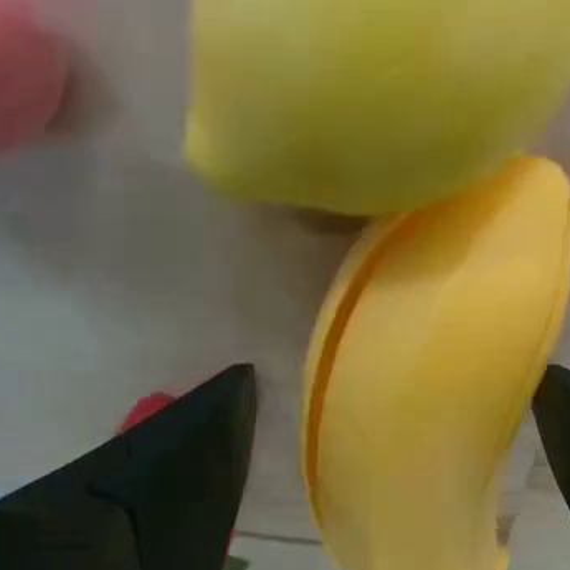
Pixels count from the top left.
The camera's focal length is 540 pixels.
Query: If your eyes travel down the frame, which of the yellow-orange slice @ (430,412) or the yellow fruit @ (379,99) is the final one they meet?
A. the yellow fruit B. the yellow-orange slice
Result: B
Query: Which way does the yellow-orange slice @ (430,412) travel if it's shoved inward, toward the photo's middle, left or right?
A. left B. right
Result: A
